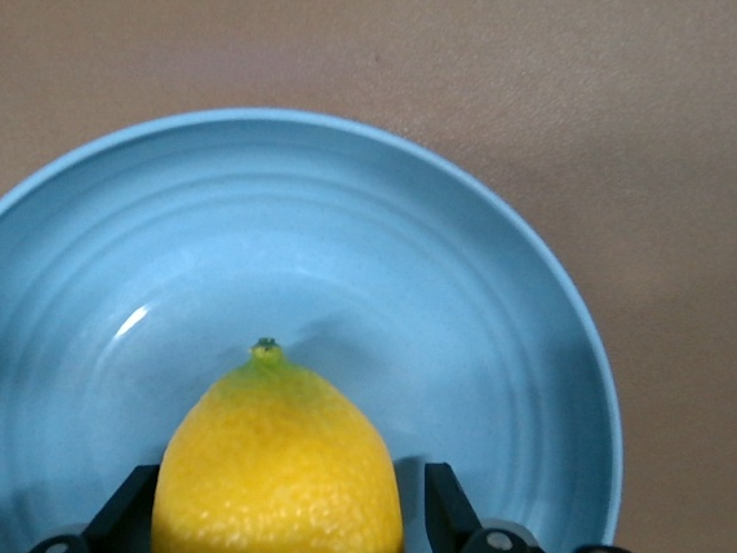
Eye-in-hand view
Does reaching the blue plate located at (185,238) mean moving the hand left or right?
left
